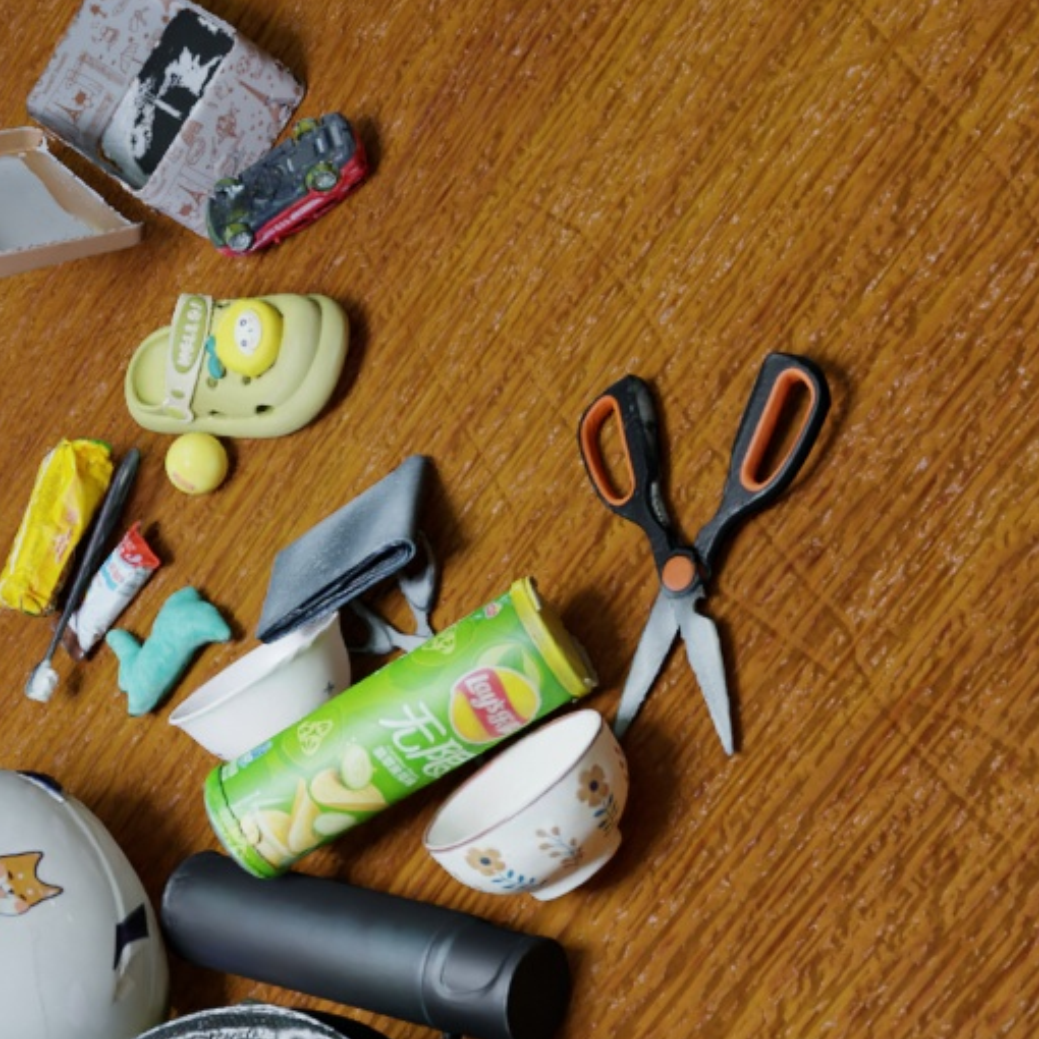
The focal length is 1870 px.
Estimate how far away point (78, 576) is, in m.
1.236
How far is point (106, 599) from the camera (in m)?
1.245
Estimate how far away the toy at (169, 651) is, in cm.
121.3
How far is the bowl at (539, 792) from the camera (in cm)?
96.7
